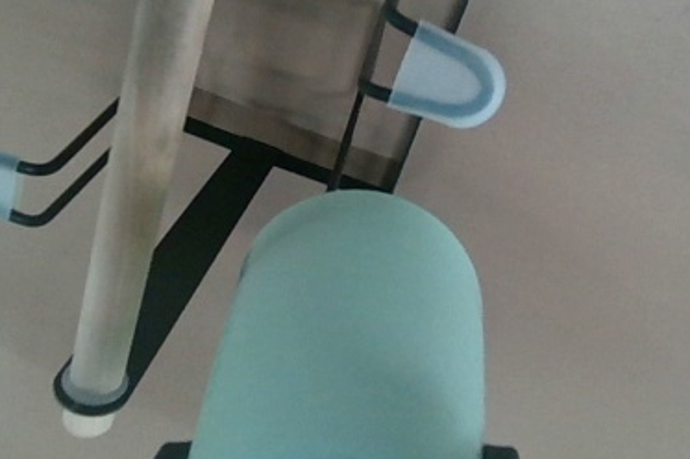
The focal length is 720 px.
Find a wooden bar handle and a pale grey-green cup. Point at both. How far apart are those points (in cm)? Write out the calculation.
Wooden bar handle: pixel (163, 87), depth: about 14.3 cm
Pale grey-green cup: pixel (339, 419), depth: about 12.8 cm
Offset across the image: about 7.2 cm
Depth offset = 14.3 - 12.8 = 1.5 cm
Total distance = sqrt(offset across the image^2 + depth offset^2) = sqrt(7.2^2 + 1.5^2) = 7.4 cm
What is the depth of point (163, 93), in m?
0.143
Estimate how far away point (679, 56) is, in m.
0.299
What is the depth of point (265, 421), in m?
0.130
